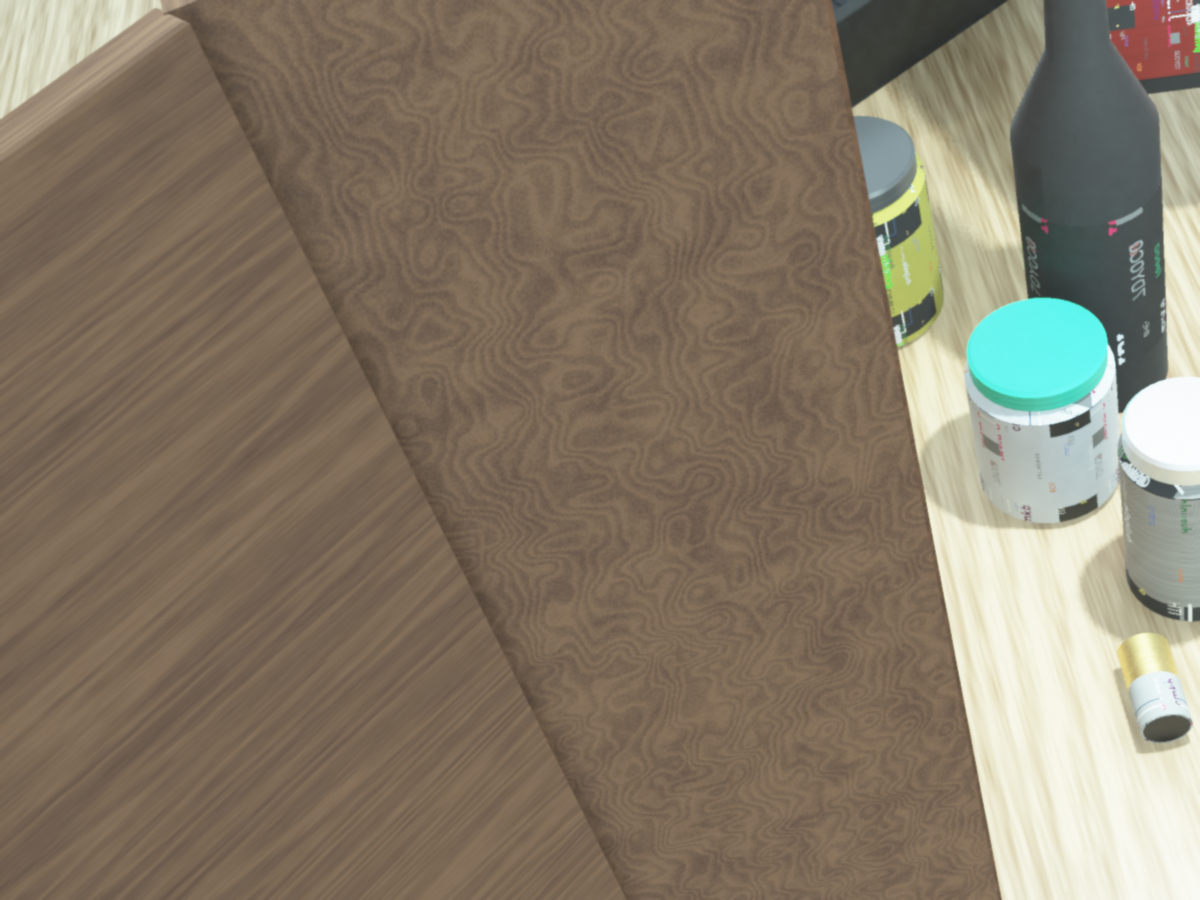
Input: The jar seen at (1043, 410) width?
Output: ~77 millimetres.
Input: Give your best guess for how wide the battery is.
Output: ~25 millimetres.
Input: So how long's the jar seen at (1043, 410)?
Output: ~125 millimetres.
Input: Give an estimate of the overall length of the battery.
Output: ~56 millimetres.
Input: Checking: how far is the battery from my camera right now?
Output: ~914 millimetres.
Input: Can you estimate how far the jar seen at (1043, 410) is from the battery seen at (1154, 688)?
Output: ~153 millimetres.
